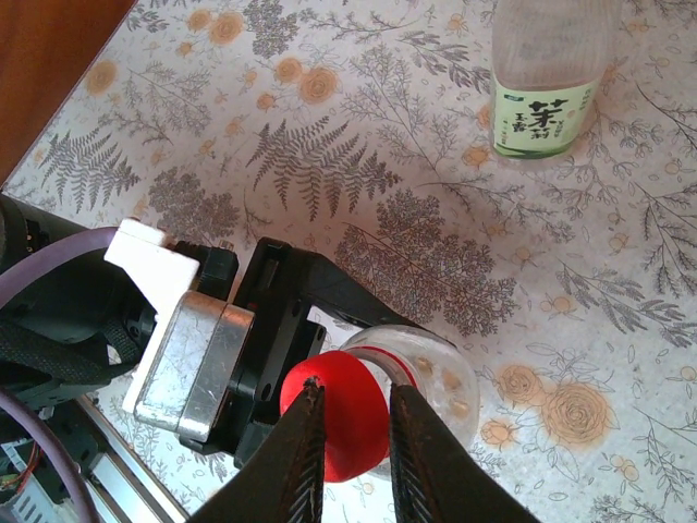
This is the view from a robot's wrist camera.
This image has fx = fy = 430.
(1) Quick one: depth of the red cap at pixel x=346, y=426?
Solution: 10 centimeters.
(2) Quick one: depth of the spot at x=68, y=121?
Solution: 51 centimeters.
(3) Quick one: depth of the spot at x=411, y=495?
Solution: 7 centimeters.
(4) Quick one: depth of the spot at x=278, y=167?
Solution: 41 centimeters.
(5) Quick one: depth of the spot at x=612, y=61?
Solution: 34 centimeters.
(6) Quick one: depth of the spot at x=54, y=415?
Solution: 41 centimeters.
